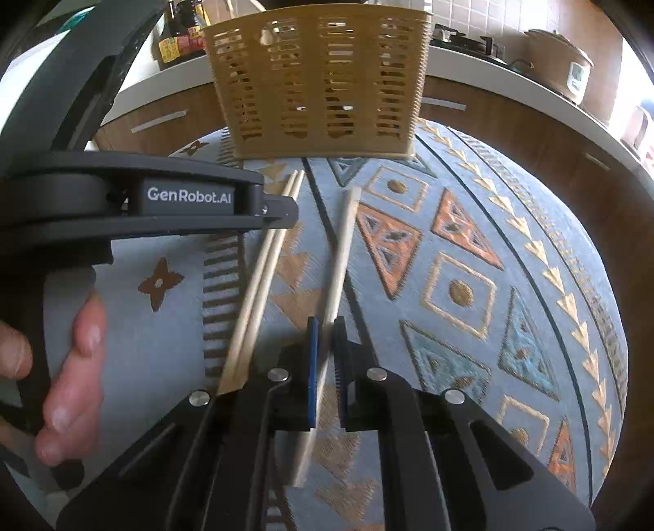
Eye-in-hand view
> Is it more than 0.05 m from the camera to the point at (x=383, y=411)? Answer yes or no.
yes
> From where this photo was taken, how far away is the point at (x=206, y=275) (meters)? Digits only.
0.15
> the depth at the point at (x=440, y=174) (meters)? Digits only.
0.20
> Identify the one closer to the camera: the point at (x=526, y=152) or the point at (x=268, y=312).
point at (x=268, y=312)
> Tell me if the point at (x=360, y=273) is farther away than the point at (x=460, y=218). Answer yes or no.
no
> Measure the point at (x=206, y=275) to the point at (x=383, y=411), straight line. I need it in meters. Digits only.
0.14
